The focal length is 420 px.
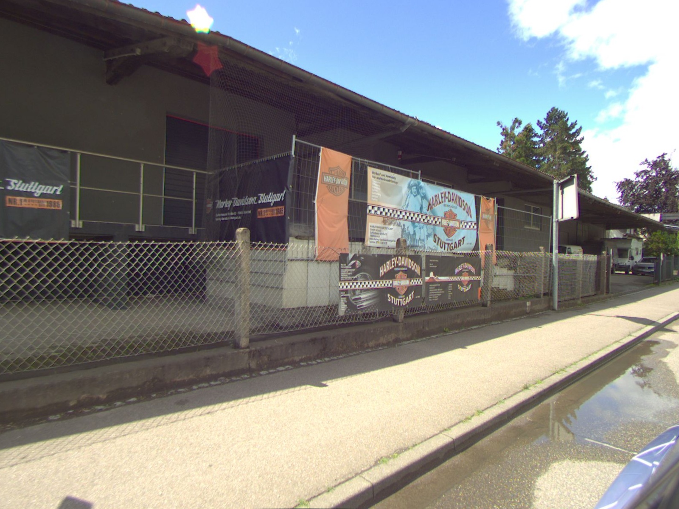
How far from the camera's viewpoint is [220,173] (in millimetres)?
7737

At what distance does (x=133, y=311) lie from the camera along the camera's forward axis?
22.4ft

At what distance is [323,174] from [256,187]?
3.70 ft

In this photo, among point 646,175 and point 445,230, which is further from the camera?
point 646,175

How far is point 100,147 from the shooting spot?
8105 mm

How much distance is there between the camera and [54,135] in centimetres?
752

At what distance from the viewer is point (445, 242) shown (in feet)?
31.2

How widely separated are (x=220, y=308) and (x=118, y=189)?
3331 millimetres

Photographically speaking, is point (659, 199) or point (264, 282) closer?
point (264, 282)

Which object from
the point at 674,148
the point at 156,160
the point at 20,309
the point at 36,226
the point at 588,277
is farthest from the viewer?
the point at 674,148

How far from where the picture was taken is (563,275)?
474 inches

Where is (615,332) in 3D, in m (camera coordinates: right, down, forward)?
(5.24, 1.43, 8.46)

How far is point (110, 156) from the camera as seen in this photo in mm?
8240

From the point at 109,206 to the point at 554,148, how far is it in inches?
2638

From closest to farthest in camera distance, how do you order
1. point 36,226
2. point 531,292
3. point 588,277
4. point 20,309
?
point 36,226 < point 20,309 < point 531,292 < point 588,277

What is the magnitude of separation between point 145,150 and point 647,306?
14.4 metres

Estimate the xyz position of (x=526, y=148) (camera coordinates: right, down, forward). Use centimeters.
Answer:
(2659, -1457, 6212)

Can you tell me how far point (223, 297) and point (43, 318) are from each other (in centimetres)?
281

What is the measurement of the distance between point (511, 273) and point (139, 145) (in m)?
9.96

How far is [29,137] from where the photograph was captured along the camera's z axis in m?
7.22

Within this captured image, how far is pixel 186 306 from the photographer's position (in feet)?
24.9

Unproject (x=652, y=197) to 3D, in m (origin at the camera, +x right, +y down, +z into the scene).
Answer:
(47.49, -8.44, 68.01)

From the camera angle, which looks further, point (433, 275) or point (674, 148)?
point (674, 148)
